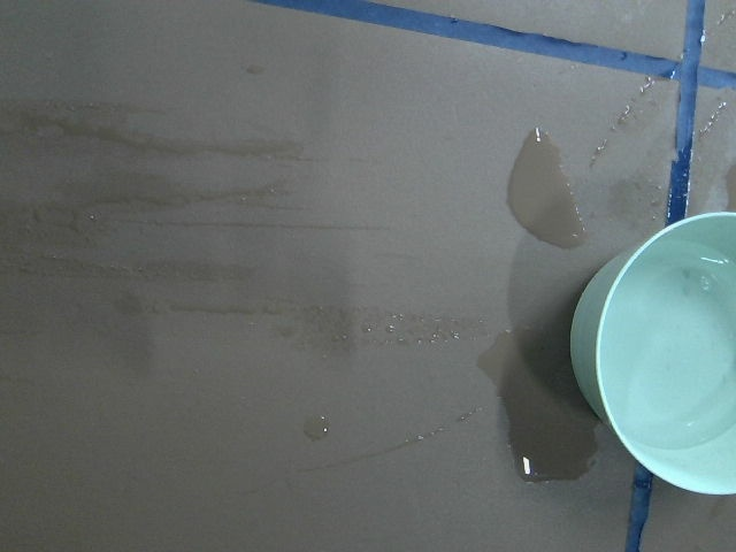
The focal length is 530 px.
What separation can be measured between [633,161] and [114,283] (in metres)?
0.258

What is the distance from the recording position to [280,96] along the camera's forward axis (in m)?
0.250

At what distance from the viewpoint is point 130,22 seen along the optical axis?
9.51 inches

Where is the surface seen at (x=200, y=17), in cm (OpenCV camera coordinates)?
(-7.7, -12.0, 24.5)

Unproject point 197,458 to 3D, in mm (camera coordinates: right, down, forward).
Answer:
(-78, 82, 245)

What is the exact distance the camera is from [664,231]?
8.90 inches

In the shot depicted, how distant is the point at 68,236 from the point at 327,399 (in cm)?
13.8

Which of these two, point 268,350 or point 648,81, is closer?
point 268,350

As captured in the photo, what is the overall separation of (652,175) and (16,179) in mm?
303

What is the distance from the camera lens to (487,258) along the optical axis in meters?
0.262

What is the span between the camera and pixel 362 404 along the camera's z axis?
0.254 m

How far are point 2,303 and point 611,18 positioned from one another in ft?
1.049

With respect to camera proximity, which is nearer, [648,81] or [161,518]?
[161,518]

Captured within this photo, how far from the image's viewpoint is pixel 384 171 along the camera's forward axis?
25.6cm

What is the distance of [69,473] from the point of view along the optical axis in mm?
238

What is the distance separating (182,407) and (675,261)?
249 mm

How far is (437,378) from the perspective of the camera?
10.20 inches

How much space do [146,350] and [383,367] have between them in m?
0.109

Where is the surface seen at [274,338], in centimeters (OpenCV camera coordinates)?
(-4.4, 2.8, 24.9)

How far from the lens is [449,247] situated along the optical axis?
260 mm
